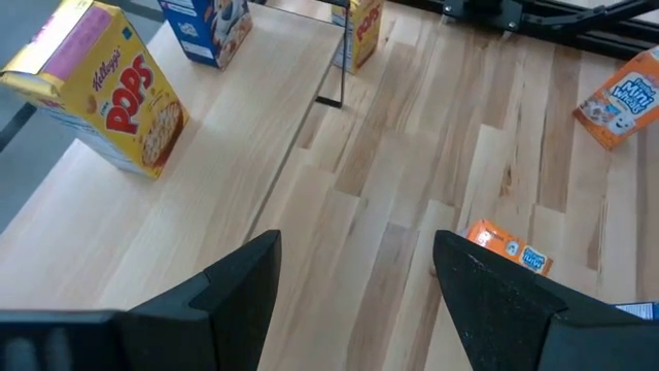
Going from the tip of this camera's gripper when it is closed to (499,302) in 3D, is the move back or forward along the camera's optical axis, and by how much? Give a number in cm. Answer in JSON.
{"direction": "back", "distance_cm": 3.8}

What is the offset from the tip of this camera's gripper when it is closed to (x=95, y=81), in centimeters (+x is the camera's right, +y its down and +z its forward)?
(-16.3, -8.8, 10.3)

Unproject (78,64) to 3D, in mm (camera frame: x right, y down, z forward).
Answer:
(-153, -75, 199)

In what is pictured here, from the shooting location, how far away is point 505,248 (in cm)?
30.0

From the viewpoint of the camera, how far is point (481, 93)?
51.9cm

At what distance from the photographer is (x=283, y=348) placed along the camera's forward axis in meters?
0.381

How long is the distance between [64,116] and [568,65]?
66.9 centimetres

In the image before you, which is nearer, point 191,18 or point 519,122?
point 191,18

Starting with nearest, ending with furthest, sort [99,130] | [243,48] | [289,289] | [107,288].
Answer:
[99,130]
[107,288]
[243,48]
[289,289]

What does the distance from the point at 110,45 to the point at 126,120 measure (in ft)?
0.171

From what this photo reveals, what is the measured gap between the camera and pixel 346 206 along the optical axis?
1.468ft

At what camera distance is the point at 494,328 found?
2.90 inches

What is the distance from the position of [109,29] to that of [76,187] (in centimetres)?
15.7

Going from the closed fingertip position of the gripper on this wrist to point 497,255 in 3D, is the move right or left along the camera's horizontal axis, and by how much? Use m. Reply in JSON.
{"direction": "right", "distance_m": 0.033}

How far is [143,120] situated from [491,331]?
10.95 inches

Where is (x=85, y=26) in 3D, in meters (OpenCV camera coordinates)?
(-0.152, -0.100, 0.204)

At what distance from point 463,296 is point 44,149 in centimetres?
189.5

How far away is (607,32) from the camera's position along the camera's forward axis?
1.783ft

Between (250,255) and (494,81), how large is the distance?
55.6cm

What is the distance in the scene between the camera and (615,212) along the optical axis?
44.3cm

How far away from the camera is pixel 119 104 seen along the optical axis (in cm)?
23.7

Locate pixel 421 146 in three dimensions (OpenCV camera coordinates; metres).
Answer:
(0.130, -0.060, 0.483)

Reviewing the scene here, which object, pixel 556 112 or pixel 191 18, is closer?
pixel 191 18

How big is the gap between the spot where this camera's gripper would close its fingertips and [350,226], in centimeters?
33.0

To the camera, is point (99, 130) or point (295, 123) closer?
point (99, 130)

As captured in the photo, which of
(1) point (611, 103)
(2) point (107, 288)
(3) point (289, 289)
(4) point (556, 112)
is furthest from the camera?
(4) point (556, 112)

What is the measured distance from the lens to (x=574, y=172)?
466 mm
